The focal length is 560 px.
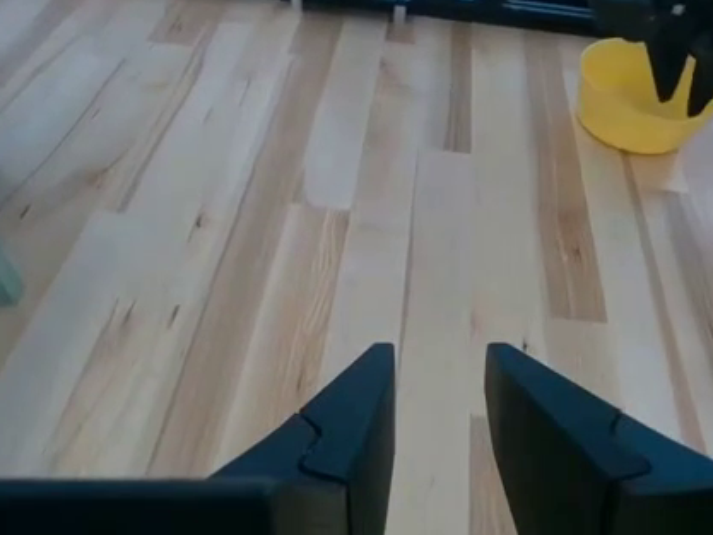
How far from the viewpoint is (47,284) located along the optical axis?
1.192 feet

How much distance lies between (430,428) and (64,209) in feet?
0.97

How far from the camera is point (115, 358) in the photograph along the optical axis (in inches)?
13.06

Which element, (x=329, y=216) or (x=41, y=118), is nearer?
(x=329, y=216)

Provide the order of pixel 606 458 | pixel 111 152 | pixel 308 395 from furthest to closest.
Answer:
pixel 111 152
pixel 308 395
pixel 606 458

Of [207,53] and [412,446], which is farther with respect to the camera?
[207,53]

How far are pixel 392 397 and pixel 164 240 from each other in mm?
332

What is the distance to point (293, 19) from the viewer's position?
586mm

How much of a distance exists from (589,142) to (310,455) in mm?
483

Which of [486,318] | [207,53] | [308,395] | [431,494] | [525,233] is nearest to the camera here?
[431,494]

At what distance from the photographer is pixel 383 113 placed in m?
0.49

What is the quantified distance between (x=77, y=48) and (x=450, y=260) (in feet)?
1.34

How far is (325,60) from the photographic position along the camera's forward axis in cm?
53.9

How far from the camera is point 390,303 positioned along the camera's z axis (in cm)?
36.2

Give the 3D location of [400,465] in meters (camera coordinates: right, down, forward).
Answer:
(0.024, 0.107, 0.295)

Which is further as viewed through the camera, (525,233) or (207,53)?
(207,53)

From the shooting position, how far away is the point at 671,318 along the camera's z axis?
1.180 ft

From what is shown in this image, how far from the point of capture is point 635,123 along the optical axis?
1.447ft

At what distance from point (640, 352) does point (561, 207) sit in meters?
0.13

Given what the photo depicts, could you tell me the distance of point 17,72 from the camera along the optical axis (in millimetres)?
506

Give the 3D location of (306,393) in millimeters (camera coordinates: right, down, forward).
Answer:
(-28, 73, 320)

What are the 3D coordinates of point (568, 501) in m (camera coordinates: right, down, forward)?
(0.026, 0.029, 0.067)

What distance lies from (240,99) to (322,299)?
0.744 ft
